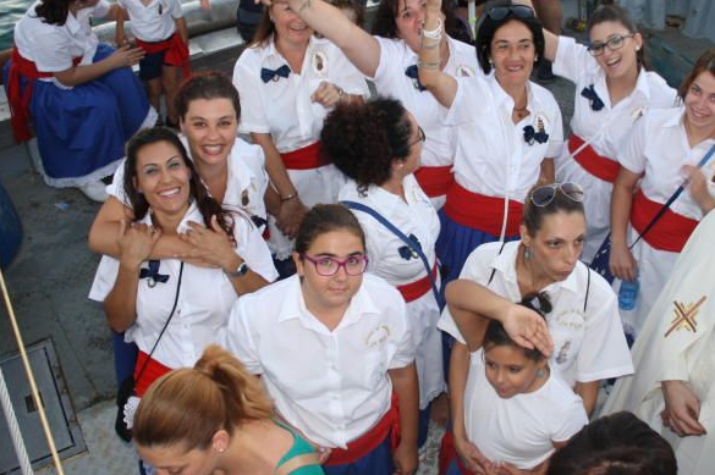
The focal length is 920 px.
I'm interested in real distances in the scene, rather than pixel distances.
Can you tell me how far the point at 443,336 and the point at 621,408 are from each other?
0.76m

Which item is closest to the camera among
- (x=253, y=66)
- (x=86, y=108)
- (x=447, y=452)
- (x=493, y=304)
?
(x=493, y=304)

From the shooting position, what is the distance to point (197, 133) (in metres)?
3.46

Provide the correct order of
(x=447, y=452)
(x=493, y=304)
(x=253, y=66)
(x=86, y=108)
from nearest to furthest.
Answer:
1. (x=493, y=304)
2. (x=447, y=452)
3. (x=253, y=66)
4. (x=86, y=108)

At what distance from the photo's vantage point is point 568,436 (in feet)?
9.74

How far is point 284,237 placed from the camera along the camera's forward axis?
4.24m

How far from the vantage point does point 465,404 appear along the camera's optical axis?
124 inches

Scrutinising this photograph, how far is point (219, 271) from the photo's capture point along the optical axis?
325 cm

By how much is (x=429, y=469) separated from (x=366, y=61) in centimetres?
183

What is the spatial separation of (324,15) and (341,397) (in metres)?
1.67

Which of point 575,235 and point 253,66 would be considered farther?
point 253,66

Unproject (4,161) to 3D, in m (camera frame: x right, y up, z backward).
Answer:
(-2.20, 0.47, -5.68)

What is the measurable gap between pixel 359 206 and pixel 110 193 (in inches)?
36.4

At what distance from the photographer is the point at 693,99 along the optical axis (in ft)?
12.0

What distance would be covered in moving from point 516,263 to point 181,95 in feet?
4.71

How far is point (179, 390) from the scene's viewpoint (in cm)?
232

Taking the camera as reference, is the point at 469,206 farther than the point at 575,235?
Yes

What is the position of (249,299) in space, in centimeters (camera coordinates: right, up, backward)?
(-35, -20, -298)

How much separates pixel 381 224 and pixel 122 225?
935mm

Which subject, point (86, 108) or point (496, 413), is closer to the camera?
point (496, 413)

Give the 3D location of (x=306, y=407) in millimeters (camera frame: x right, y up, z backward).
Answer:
(-170, -562, -3064)

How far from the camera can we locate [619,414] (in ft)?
7.98

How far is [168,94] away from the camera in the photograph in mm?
5871
